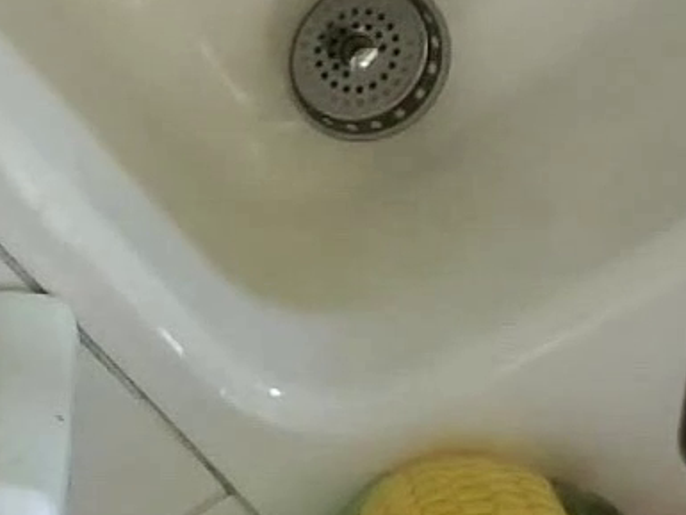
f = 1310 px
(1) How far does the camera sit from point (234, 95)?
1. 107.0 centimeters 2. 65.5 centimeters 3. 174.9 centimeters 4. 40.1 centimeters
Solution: 2
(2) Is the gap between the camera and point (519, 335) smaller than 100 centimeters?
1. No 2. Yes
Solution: 2
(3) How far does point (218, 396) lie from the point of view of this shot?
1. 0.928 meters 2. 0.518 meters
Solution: 2
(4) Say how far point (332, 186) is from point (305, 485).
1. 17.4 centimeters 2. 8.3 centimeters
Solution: 1
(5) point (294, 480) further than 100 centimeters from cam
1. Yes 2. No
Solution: 2
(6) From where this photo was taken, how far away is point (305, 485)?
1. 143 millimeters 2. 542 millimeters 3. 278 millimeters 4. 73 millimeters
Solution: 2
